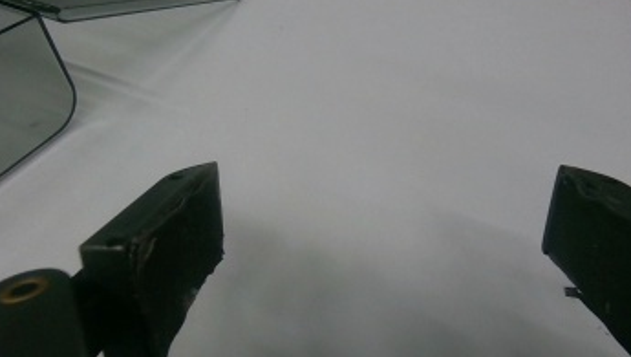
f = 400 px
Q: Tell me how far into the scene the box @ (0, 101) sits, measured from the camera.
A: 17.3 centimetres
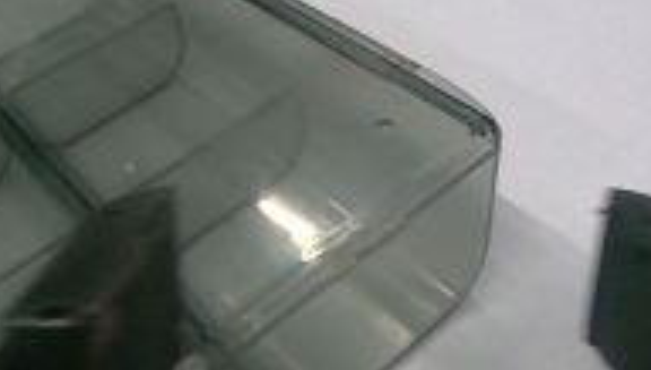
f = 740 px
Q: Tell me how far into the scene the box @ (69, 161) sits, measured from the camera.
A: 21.5 centimetres
